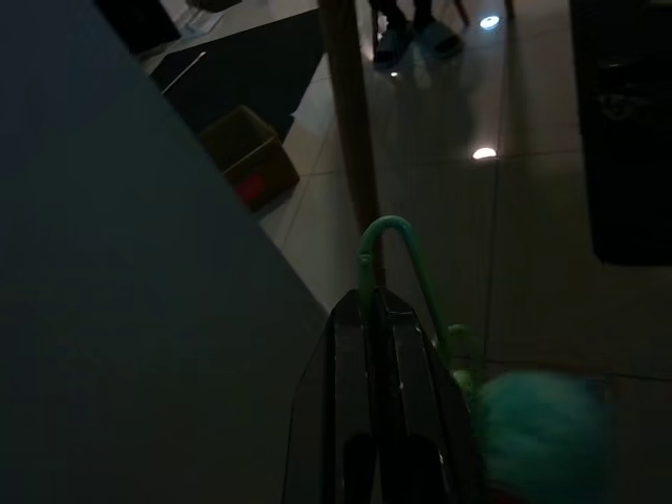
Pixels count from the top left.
How far is the surface at [320, 382] from the surface at [133, 169]? (in cm) A rough figure will do. Write numbers in words.
=> forty-three centimetres
What's the distance between the surface at [364, 296] and the surface at [385, 340]? (in cm) A rough figure will do. Write numbers in words.
=> two centimetres
Compute the depth of the surface at [351, 397] in camera coordinates. (in cm) A rough figure will do. Write numbers in words.
=> seven centimetres
distance from camera to the surface at [385, 340]? (in cm) A rough figure will do. Write numbers in words.
=> eight centimetres
how far away is the surface at [389, 373] from the surface at [351, 397]
(in cm) A rough figure will do. Write numbers in words.
=> one centimetre
